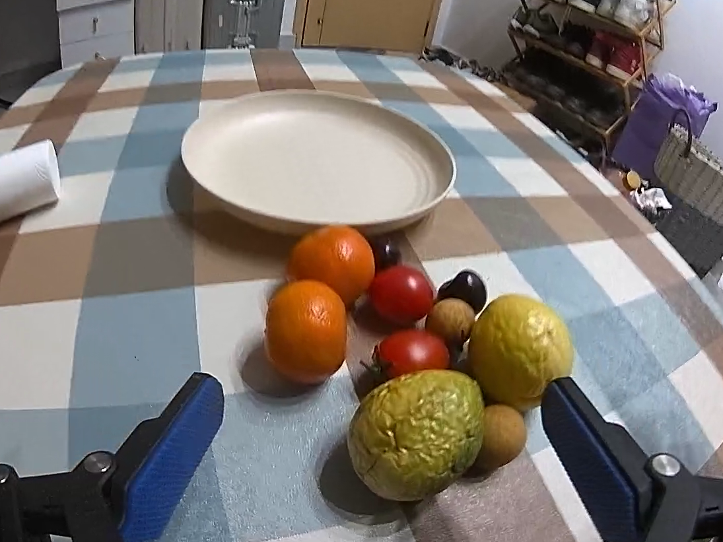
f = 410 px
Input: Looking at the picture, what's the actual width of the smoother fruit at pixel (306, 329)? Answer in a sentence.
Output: The true width of the smoother fruit at pixel (306, 329) is 32 millimetres.
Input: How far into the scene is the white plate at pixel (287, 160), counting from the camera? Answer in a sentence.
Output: The z-distance from the camera to the white plate at pixel (287, 160) is 296 millimetres.
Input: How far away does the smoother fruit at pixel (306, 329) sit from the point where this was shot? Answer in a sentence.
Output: The camera sees the smoother fruit at pixel (306, 329) at a depth of 148 millimetres.
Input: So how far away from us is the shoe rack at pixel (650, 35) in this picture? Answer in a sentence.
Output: The range from the camera to the shoe rack at pixel (650, 35) is 1149 millimetres.
